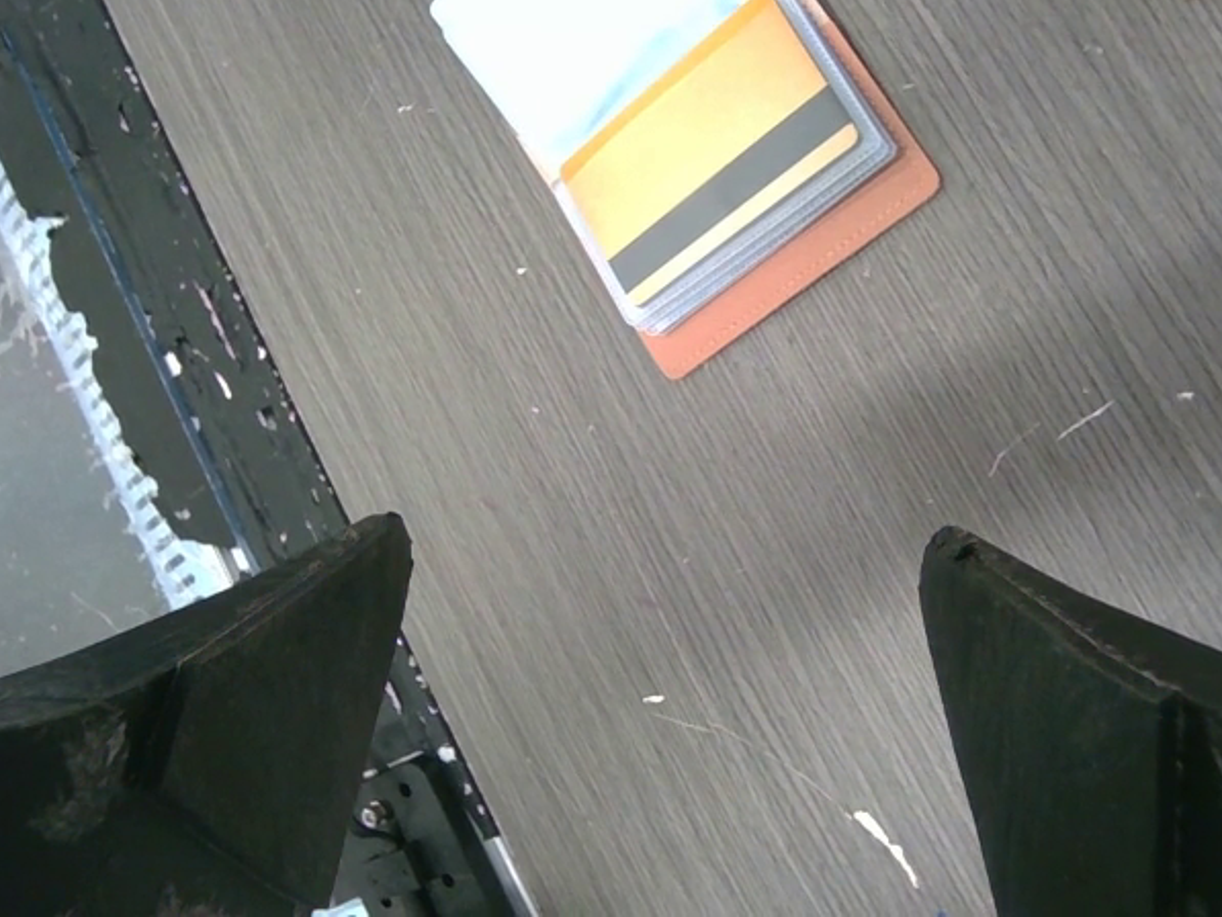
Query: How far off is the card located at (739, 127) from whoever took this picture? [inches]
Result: 10.2 in
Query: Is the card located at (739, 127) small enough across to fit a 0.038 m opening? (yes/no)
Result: no
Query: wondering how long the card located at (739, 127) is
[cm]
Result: 8.5 cm
